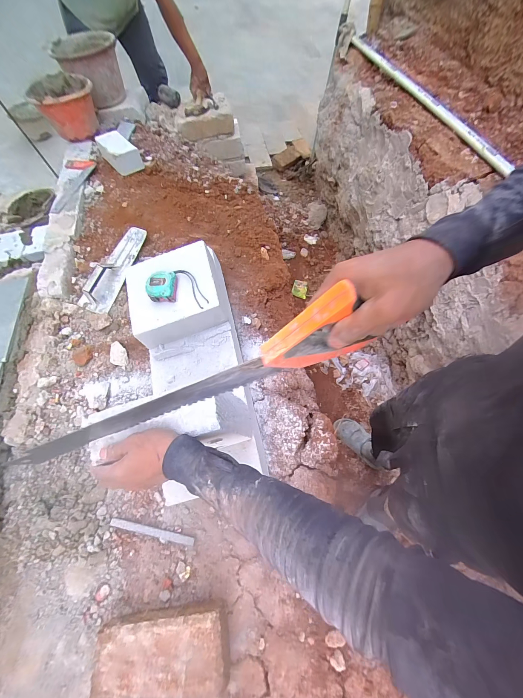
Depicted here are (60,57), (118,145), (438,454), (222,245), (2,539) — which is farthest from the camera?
(60,57)

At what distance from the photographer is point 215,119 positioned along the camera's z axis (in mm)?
1361

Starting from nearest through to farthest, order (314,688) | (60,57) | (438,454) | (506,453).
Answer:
(506,453), (438,454), (314,688), (60,57)

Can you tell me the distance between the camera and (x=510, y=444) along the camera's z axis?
231 mm

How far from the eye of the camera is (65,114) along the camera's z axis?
1066 mm

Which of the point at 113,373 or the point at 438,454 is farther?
the point at 113,373

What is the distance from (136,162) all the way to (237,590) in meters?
1.391

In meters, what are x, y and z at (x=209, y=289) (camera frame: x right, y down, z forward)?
(-0.113, -0.130, 0.599)

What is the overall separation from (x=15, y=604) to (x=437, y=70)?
77.70 inches

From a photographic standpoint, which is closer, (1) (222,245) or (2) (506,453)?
(2) (506,453)

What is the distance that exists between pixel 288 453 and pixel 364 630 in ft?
1.257

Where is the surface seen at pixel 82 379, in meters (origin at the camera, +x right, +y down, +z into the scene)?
(-0.464, 0.080, 0.711)

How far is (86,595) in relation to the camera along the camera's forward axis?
0.522 metres

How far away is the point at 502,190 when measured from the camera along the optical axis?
0.222 m

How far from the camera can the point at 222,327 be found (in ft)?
2.079

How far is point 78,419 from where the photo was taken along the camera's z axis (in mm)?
657

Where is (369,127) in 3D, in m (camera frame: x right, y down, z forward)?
(0.431, -0.885, 1.096)

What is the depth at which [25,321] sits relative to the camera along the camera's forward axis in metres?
0.777

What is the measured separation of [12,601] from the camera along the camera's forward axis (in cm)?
52.4

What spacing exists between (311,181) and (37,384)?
1.986 m

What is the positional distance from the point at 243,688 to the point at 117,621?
235 millimetres

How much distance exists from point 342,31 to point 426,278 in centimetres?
167.4

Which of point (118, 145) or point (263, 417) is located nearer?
point (263, 417)
